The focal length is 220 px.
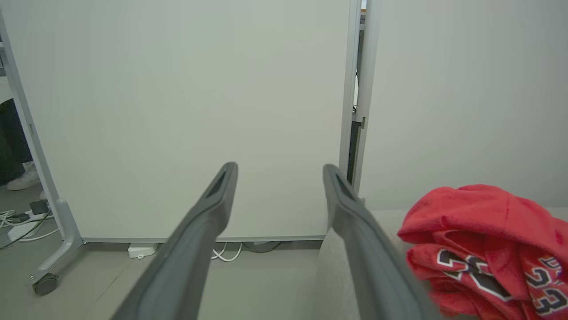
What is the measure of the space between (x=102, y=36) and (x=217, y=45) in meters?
0.311

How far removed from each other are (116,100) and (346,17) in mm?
677

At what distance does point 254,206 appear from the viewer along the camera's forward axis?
0.741 metres

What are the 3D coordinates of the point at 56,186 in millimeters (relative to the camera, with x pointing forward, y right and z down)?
(713, -774, 94)

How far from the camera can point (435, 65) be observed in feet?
1.915

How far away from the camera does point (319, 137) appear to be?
2.169 feet

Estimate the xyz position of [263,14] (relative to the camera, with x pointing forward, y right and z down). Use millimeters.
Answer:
(547, -47, -368)

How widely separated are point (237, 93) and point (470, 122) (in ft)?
2.302

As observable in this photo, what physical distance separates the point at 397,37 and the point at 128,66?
73.3cm

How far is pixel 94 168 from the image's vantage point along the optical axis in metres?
0.691

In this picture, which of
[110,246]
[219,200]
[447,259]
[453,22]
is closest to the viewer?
[219,200]

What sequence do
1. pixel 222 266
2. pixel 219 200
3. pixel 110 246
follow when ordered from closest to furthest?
pixel 219 200 → pixel 222 266 → pixel 110 246

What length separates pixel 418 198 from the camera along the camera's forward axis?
0.735 m

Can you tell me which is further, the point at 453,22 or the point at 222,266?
the point at 222,266

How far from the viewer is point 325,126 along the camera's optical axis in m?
0.650

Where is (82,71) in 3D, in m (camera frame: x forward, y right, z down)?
(0.590, -0.563, -0.248)

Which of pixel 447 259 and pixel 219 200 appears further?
pixel 447 259

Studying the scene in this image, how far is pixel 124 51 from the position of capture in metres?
0.574

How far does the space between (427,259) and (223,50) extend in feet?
2.011

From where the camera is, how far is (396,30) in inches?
21.91

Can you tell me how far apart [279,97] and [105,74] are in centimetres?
49.4

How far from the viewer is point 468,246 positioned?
0.212 metres

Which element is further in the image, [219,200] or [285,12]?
[285,12]
